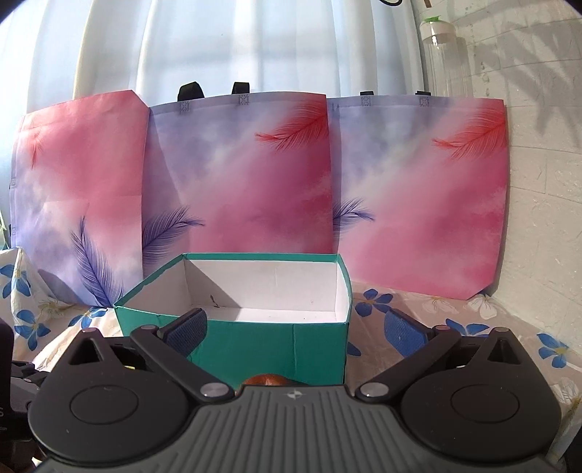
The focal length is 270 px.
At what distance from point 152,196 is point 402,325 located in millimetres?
516

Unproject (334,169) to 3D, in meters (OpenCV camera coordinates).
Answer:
(0.084, -0.160, 0.545)

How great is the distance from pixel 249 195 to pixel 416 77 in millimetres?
505

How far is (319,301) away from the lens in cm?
46.2

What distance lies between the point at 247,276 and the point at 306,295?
106 millimetres

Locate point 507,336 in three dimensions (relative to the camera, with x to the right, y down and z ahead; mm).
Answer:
(74, 32, 69)

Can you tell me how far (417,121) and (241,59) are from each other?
1.265 ft

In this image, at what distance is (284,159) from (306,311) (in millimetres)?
288

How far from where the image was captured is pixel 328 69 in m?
0.501

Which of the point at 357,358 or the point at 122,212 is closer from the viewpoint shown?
the point at 357,358

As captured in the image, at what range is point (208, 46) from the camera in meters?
0.453

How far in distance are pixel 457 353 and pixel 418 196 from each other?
0.466 metres

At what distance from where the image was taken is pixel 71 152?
0.398 metres

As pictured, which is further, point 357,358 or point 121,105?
point 121,105

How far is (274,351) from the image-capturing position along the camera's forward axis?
0.862 ft

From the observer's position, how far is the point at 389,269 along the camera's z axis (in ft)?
1.762

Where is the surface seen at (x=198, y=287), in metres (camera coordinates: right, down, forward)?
(-0.178, 0.077, 0.480)

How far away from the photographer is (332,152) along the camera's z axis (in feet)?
1.762

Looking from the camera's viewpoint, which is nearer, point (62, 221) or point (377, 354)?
point (377, 354)

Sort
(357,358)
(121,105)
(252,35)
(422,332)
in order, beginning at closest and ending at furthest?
(422,332) → (357,358) → (121,105) → (252,35)

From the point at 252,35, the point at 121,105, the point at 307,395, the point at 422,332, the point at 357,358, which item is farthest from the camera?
the point at 252,35

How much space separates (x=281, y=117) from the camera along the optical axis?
0.485 m

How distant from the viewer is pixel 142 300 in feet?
1.115
